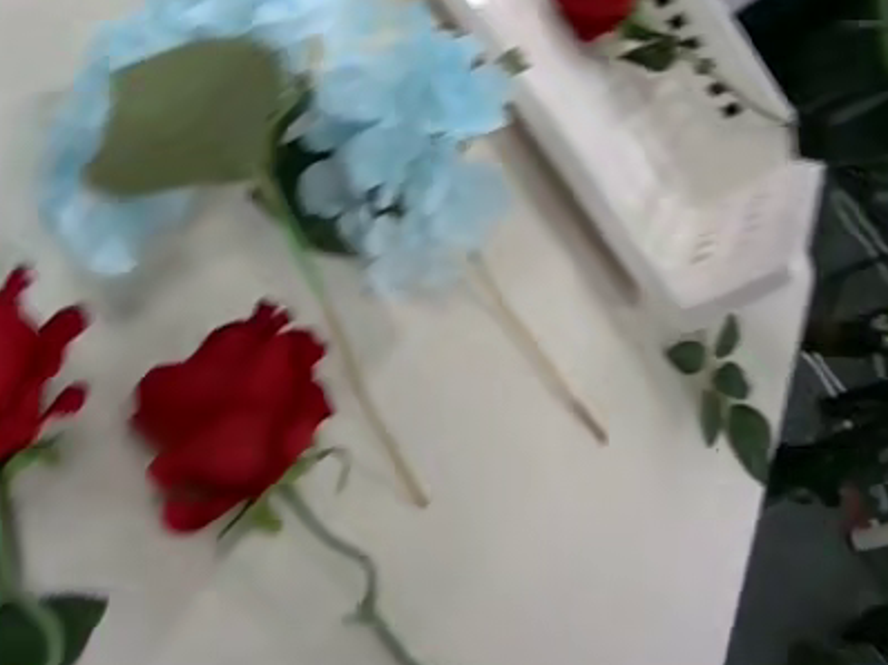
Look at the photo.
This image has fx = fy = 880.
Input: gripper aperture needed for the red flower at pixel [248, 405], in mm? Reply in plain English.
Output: To grasp the red flower at pixel [248, 405], the gripper must open about 75 millimeters.
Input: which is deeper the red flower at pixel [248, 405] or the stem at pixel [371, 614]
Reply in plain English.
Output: From the camera's viewpoint, the farther of the red flower at pixel [248, 405] and the stem at pixel [371, 614] is the stem.
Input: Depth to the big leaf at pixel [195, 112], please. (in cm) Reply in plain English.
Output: In camera coordinates, the big leaf at pixel [195, 112] has a depth of 31.1 centimeters.
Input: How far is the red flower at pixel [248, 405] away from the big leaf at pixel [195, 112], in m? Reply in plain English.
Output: In the real scene, the red flower at pixel [248, 405] and the big leaf at pixel [195, 112] are separated by 0.112 meters, point to point.
